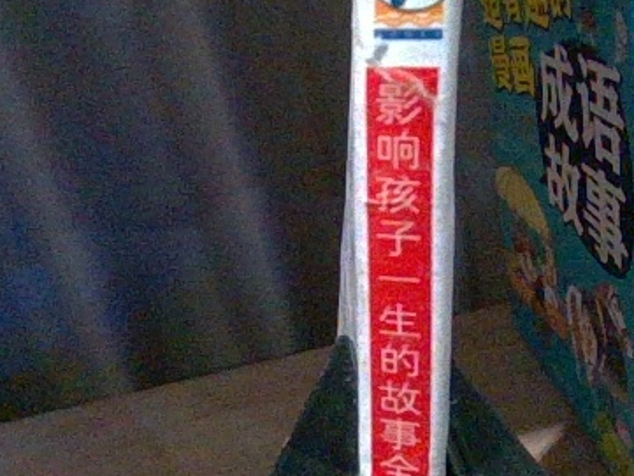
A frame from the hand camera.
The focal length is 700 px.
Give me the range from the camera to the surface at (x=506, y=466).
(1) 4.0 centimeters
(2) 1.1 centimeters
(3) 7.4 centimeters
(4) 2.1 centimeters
(3) 7.4 centimeters

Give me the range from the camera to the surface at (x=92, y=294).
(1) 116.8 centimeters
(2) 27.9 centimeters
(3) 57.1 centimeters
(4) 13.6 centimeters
(3) 57.1 centimeters

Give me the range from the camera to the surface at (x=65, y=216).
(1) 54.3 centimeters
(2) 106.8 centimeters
(1) 54.3 centimeters

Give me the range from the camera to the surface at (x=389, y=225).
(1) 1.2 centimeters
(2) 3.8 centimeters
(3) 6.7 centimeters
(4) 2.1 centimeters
(3) 6.7 centimeters

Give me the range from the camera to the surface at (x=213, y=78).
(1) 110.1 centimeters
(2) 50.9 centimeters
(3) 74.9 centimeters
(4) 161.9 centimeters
(2) 50.9 centimeters

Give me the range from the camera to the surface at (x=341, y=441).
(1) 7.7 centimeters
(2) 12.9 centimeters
(1) 7.7 centimeters

